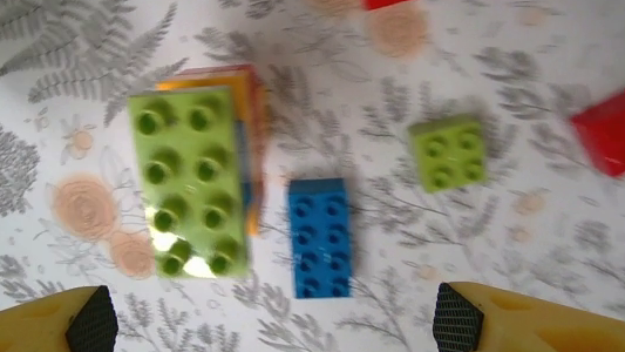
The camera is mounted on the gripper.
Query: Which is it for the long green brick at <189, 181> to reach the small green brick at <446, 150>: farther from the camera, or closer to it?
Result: Farther.
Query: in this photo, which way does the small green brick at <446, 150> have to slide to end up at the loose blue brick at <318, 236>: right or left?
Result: Left.
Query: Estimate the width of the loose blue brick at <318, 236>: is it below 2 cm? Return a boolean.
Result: False
